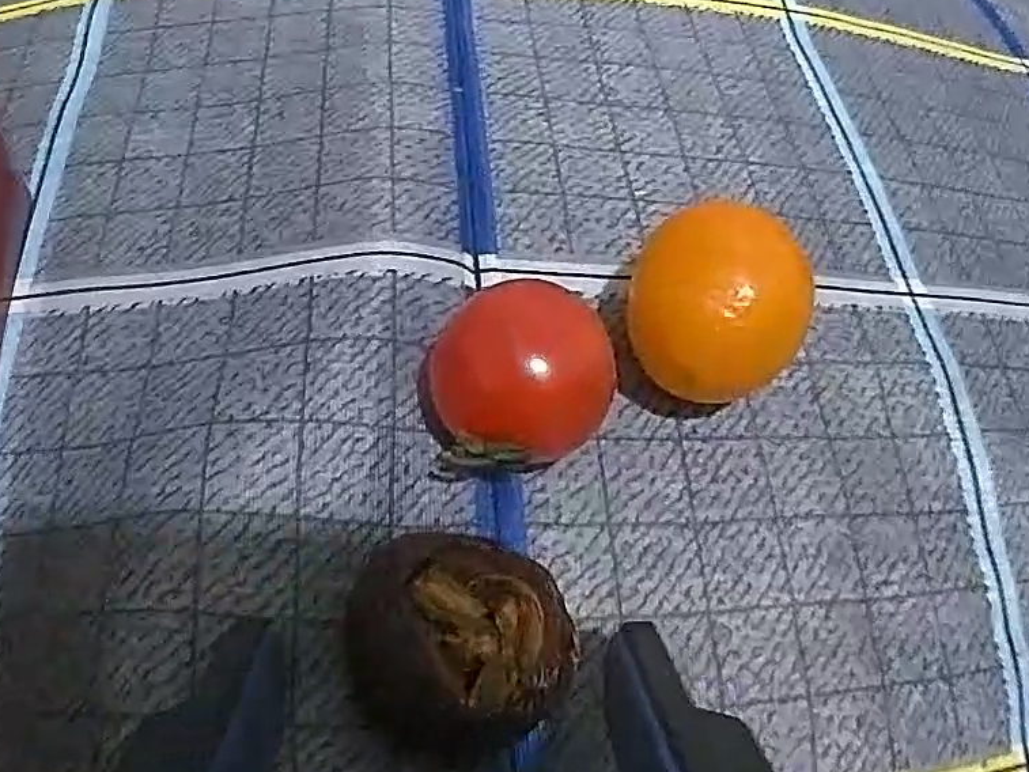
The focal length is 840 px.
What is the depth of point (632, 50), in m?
0.20
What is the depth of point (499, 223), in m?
0.17
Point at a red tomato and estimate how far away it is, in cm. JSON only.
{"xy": [524, 375], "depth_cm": 12.8}
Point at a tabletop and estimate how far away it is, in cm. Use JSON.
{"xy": [711, 114], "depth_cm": 19.4}
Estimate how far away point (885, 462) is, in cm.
15.1
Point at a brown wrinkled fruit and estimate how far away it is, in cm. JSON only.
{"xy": [462, 658], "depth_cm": 11.2}
